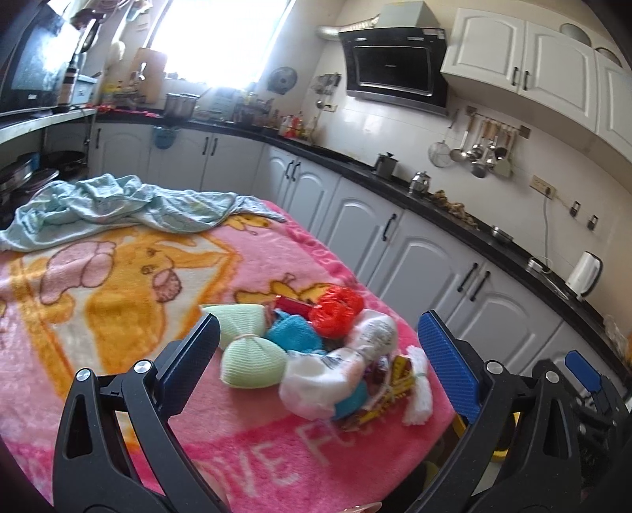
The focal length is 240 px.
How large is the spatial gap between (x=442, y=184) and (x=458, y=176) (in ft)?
0.398

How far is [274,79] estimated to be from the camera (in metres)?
1.849

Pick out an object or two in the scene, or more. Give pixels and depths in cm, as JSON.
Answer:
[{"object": "pink plush blanket", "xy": [245, 446], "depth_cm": 16.7}]

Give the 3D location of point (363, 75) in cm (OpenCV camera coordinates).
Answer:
(36.3, -134.4, 147.7)

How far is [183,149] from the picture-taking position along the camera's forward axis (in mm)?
1309

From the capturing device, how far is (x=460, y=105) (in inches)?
44.43

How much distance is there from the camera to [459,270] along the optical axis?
787 millimetres

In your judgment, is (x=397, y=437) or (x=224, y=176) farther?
(x=224, y=176)

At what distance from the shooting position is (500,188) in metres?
1.037

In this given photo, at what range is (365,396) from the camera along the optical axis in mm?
240

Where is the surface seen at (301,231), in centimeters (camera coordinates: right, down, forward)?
(-3.9, -5.5, 67.7)

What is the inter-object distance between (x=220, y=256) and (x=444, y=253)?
77.2cm

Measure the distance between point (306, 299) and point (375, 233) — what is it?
71.5cm

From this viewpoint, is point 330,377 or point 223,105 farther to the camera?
point 223,105

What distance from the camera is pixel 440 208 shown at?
1.110m

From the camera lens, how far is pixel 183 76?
1.357 m

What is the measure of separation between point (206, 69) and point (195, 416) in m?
2.245

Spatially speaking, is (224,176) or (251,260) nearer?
(251,260)
